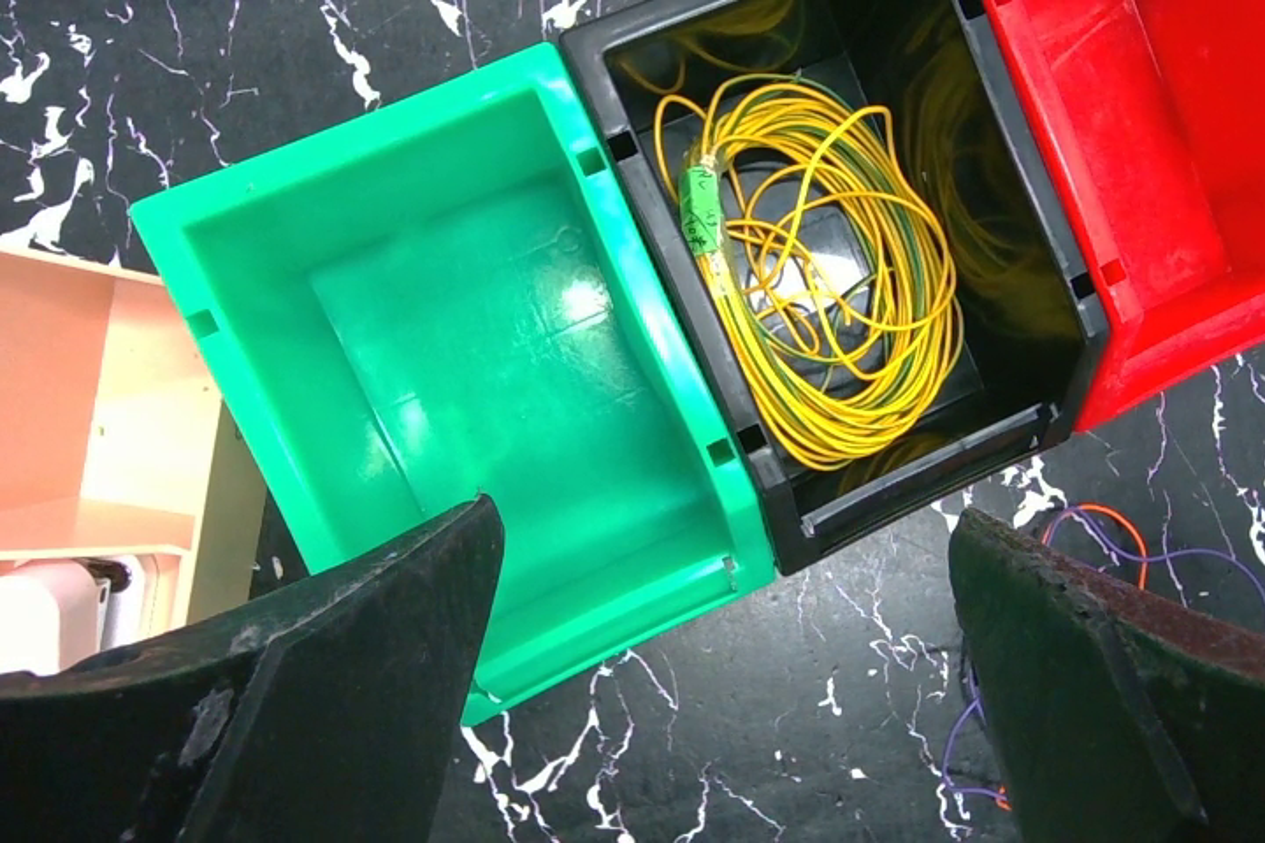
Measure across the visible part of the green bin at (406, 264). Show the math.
True span ≈ 17.7 cm
Edges: (341, 127), (592, 663)
Span in pixels = √((592 - 341)² + (663 - 127)²) = 592 px
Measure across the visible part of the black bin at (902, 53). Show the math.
True span ≈ 11.8 cm
Edges: (674, 304), (1038, 151)
Span in pixels = √((1038 - 674)² + (304 - 151)²) = 395 px
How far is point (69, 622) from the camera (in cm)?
21.5
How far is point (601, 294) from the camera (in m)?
0.285
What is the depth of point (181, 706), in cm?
6.4
